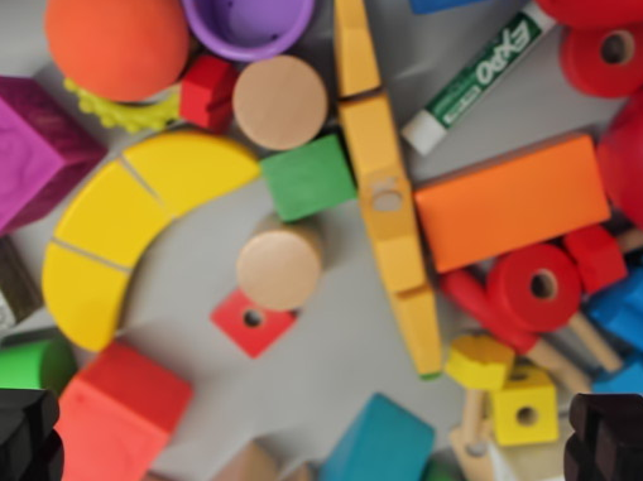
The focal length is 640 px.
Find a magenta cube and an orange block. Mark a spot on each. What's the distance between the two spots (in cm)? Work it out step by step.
Magenta cube: at (9, 153), depth ≈ 29.3 cm
Orange block: at (526, 197), depth ≈ 32.2 cm
Offset across the image ≈ 24.4 cm
Depth offset = 32.2 − 29.3 = 2.9 cm
Total distance = √(offset across the image² + depth offset²) = √(24.4² + 2.9²) = 24.6 cm
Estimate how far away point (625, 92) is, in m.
0.317
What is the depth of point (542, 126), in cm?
33.4
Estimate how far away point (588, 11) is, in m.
0.263
